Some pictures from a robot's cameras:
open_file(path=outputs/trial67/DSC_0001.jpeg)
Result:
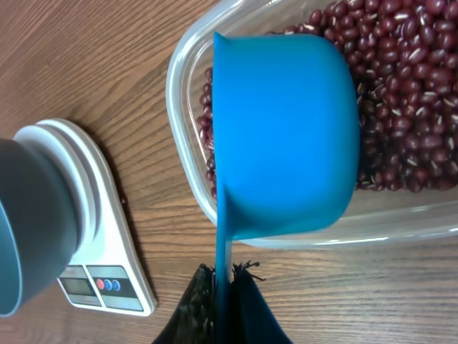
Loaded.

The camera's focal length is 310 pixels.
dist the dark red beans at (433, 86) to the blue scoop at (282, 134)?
7.1 cm

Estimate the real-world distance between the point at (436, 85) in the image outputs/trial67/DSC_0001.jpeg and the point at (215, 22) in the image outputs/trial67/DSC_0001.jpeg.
9.6 cm

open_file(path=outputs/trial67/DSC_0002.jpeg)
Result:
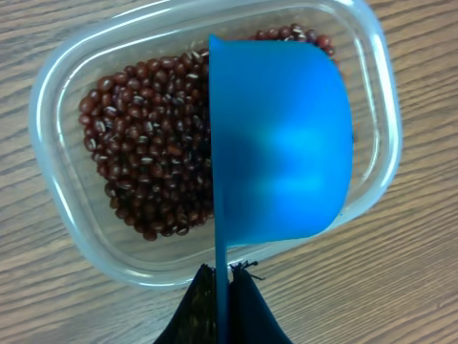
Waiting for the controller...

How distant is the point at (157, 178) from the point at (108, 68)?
7.6 cm

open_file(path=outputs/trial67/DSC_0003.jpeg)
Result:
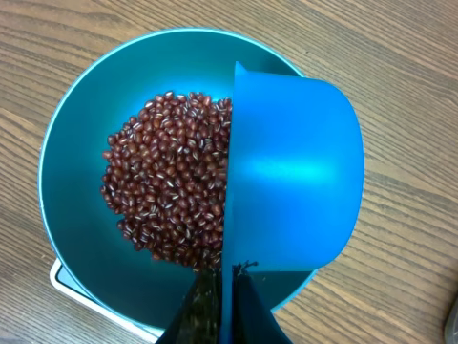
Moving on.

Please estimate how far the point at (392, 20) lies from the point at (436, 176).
14.6 cm

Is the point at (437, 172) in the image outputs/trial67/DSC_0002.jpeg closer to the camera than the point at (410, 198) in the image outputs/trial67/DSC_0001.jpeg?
No

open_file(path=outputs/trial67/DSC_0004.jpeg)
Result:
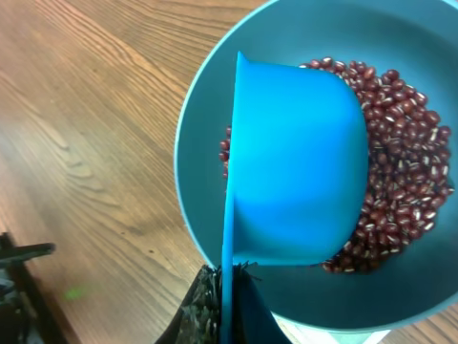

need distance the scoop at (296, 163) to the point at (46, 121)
47.0 cm

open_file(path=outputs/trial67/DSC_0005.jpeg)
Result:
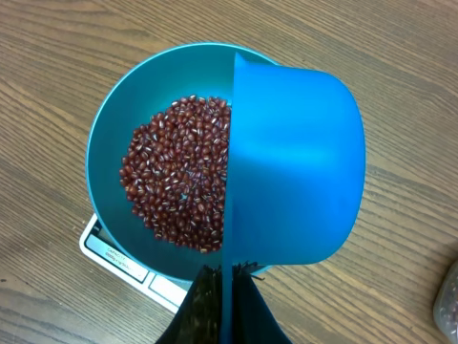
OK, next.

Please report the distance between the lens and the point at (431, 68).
32.5 cm

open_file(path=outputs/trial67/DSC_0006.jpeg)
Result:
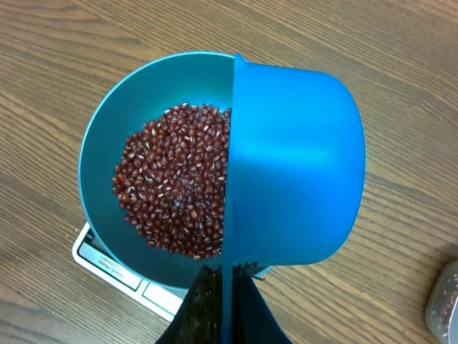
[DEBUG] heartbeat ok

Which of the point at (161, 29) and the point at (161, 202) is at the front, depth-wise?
The point at (161, 202)

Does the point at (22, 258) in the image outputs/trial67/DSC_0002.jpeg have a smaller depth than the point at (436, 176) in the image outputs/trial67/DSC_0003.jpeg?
Yes

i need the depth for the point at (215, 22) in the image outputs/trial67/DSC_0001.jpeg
13.9 cm

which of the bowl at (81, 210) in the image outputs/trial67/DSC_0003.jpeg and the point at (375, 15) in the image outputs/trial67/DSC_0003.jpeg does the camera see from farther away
The point at (375, 15) in the image outputs/trial67/DSC_0003.jpeg

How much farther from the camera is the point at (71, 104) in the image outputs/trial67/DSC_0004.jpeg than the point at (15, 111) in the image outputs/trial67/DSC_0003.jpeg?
16.7 cm

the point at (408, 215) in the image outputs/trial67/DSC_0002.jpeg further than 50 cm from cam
No

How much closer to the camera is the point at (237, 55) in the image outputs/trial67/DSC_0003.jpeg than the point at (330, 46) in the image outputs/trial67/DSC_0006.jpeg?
15.6 cm

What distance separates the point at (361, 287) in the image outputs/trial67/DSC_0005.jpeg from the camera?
29.9 cm

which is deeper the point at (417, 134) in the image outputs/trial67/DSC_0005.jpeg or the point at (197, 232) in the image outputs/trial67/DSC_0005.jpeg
The point at (417, 134) in the image outputs/trial67/DSC_0005.jpeg

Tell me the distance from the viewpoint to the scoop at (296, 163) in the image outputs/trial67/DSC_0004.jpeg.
10.4 cm

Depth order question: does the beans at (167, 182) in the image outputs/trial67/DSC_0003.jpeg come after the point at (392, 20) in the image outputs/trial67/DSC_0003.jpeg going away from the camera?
No

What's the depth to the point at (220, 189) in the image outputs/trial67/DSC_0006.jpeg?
26.2 cm

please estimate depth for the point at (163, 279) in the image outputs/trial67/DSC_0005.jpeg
28.5 cm

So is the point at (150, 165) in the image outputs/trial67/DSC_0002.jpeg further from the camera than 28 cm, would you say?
No

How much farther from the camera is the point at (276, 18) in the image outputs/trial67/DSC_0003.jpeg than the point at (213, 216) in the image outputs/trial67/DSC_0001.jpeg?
10.9 cm

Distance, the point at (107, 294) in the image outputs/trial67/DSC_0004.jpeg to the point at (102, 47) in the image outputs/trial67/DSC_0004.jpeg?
31.1 cm

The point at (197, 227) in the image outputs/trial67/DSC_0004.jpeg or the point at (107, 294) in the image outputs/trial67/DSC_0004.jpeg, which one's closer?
The point at (197, 227) in the image outputs/trial67/DSC_0004.jpeg

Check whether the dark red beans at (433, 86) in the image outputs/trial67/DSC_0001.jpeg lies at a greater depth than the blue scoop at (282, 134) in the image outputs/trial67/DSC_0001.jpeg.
Yes

